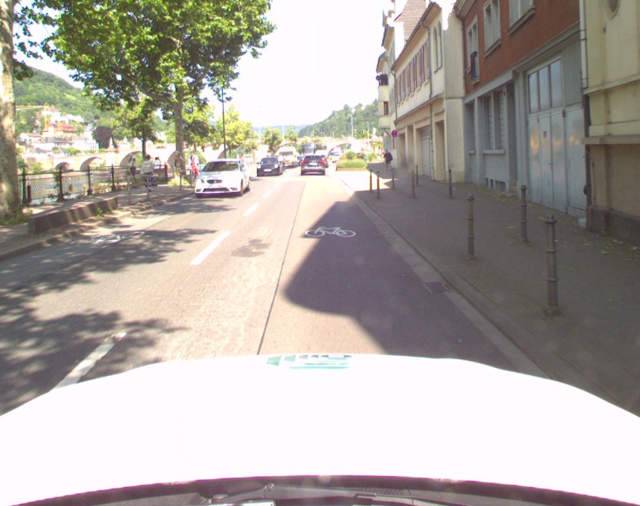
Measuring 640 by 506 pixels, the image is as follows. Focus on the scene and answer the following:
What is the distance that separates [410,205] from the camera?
1424 cm

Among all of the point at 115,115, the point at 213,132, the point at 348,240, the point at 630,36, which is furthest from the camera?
the point at 213,132

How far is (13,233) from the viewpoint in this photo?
1064 centimetres

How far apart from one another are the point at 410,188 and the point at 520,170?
196 inches

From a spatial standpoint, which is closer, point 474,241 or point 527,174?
point 474,241

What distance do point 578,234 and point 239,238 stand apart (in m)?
5.63

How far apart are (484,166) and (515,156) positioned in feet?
13.7

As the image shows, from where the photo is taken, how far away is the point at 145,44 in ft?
75.2

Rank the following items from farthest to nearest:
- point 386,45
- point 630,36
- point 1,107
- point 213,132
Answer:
point 213,132, point 386,45, point 1,107, point 630,36

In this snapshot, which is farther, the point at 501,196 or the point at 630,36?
the point at 501,196

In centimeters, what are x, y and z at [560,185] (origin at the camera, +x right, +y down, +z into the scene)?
(519, -149, 1151)

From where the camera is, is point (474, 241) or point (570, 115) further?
point (570, 115)

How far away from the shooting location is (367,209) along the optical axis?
14238 millimetres

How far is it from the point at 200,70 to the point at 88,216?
51.2 ft

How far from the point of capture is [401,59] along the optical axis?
34.6 m

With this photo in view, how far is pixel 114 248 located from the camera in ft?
29.3

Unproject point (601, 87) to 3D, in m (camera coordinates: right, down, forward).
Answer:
(4.37, -2.54, 8.01)

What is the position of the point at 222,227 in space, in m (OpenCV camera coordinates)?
(-2.00, -0.54, 10.82)

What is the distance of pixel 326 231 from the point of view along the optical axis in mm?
10596

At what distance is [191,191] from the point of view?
71.2ft

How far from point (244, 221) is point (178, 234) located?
1.80m

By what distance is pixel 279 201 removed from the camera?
1688 centimetres

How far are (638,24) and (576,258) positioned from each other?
3.23 meters
